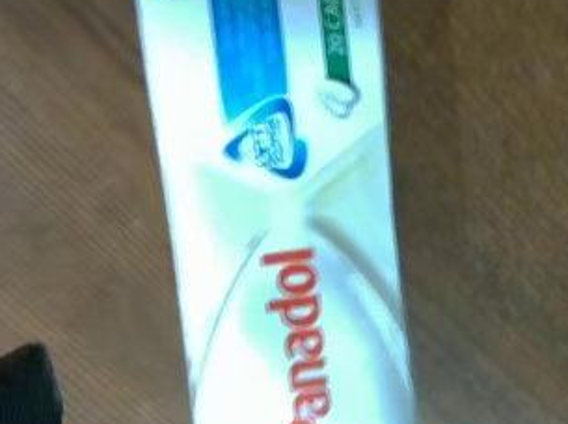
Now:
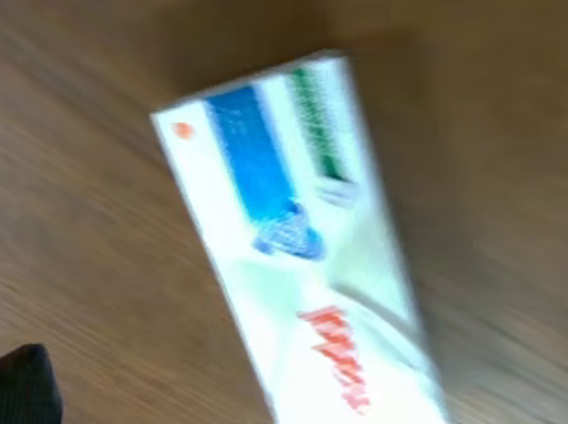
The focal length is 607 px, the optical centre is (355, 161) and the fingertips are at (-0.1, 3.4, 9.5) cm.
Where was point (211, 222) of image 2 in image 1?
[174, 111]
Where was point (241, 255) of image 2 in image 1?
[206, 161]
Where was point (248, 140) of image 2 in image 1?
[245, 10]
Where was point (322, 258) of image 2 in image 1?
[305, 181]
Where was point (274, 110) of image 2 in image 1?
out of view
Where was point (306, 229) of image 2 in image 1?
[293, 139]
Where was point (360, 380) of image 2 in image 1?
[316, 355]
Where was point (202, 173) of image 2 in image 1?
[178, 43]
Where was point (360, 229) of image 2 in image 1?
[357, 150]
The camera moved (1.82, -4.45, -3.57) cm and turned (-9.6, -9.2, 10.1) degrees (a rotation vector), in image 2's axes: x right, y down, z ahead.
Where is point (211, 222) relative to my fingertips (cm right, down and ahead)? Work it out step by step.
In image 1: (174, 111)
Lens distortion: small
Corrected for the turn = (174, 111) rotated by (9.6, 9.2, -10.1) degrees = (258, 34)
Parallax in y = 34 - 222 = -188 px
Pixels from centre = 34 - 161 = -127 px
Depth = (focal length * move down - pixels from centre * move ahead) / parallax = (607 * (-4.45) - (-127) * (-3.57)) / (-188) = (-2701.15 - 453.39) / (-188) = -3154.54 / (-188) = 16.8 cm
Right of the camera = (x - centre x) * depth / focal length = (211 - 355) * 16.8 / 607 = -4.0 cm
Down from the camera = (y - centre y) * depth / focal length = (222 - 161) * 16.8 / 607 = 1.7 cm
Offset = (right, down, depth) - fingertips = (-4.0, 1.7, 16.8) - (-0.1, 3.4, 9.5) = (-3.9, -1.7, 7.3) cm
Would closing now pinch that exact spot? no
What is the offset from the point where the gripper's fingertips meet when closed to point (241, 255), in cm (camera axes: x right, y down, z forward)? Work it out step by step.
In image 1: (206, 161)
Lens distortion: small
Corrected for the turn = (206, 161) rotated by (9.6, 9.2, -10.1) degrees = (298, 77)
Parallax in y = 77 - 255 = -178 px
Pixels from centre = 77 - 161 = -84 px
Depth = (focal length * move down - pixels from centre * move ahead) / parallax = (607 * (-4.45) - (-84) * (-3.57)) / (-178) = (-2701.15 - 299.88) / (-178) = -3001.03 / (-178) = 16.9 cm
Right of the camera = (x - centre x) * depth / focal length = (241 - 355) * 16.9 / 607 = -3.2 cm
Down from the camera = (y - centre y) * depth / focal length = (255 - 161) * 16.9 / 607 = 2.6 cm
Offset = (right, down, depth) - fingertips = (-3.2, 2.6, 16.9) - (-0.1, 3.4, 9.5) = (-3.1, -0.8, 7.4) cm
Would closing now pinch that exact spot? no
